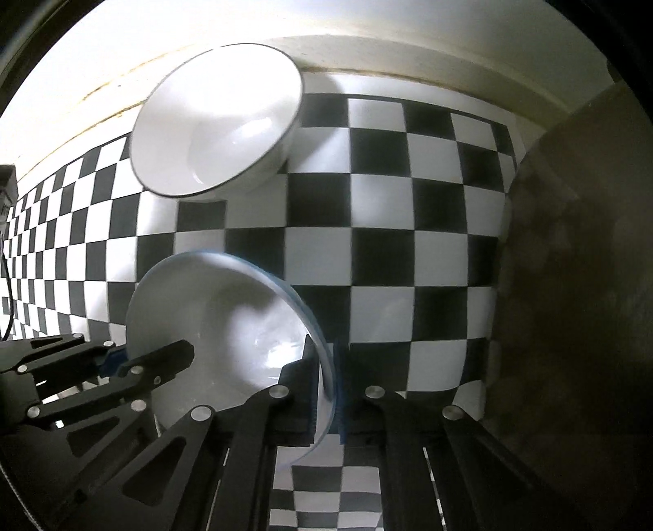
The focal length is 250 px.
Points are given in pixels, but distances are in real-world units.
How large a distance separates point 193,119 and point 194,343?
186 millimetres

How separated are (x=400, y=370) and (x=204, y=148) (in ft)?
0.76

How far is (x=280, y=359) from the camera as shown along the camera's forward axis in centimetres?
16.3

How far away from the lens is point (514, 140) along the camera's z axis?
0.16m

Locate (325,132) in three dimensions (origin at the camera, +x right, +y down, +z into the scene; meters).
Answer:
(0.001, -0.106, 0.165)

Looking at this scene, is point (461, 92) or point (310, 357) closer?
point (310, 357)

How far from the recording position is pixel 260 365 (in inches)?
6.47

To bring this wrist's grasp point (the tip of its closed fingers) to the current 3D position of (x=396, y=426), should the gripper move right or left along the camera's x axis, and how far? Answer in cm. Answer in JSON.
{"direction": "right", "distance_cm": 1.8}

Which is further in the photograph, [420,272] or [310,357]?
[420,272]

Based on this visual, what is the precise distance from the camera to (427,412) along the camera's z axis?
64 millimetres

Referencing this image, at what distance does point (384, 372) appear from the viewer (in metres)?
0.17

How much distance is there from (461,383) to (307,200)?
0.629ft

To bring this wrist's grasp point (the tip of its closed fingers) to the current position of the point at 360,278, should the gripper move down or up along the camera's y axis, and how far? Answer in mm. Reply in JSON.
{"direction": "up", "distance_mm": 34}

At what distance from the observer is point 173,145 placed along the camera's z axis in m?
0.16

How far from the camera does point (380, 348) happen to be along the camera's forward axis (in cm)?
17.2

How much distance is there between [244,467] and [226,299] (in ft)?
0.42

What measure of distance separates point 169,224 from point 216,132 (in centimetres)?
8.4

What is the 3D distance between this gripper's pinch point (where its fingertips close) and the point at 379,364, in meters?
0.07

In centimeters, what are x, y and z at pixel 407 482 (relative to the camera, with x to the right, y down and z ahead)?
(1.8, 4.6, 3.9)

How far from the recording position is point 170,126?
156 mm

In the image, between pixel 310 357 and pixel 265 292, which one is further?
pixel 265 292

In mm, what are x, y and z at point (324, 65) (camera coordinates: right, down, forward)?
(0, -172, 153)

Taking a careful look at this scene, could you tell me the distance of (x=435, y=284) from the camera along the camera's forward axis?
0.17m

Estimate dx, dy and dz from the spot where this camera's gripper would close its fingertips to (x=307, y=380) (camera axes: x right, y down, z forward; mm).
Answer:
(-7, 1, -46)

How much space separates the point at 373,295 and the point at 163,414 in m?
0.17
